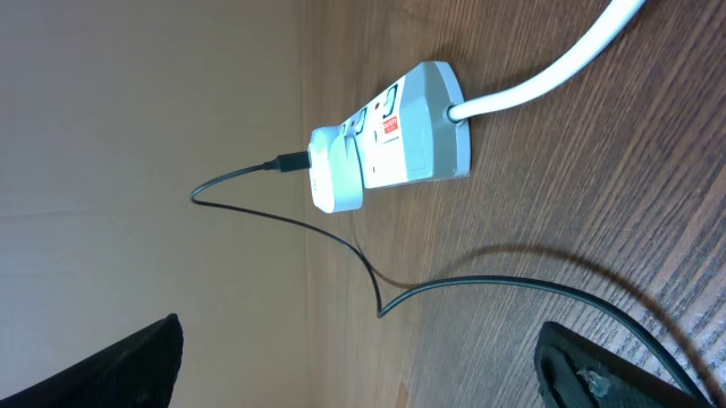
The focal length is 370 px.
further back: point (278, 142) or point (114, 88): point (278, 142)
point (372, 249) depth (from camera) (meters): 0.36
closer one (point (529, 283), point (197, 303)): point (529, 283)
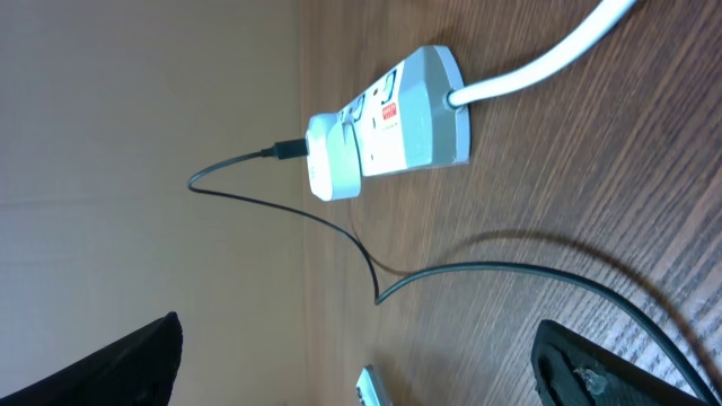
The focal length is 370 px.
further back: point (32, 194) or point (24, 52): point (32, 194)
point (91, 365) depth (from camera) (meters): 0.07
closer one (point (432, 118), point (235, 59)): point (432, 118)
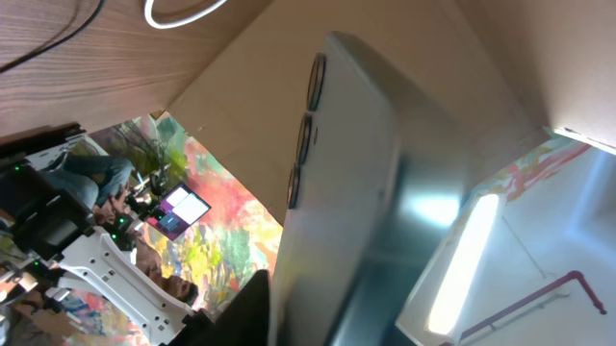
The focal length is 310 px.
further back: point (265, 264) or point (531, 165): point (265, 264)
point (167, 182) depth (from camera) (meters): 2.40
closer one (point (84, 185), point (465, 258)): point (84, 185)
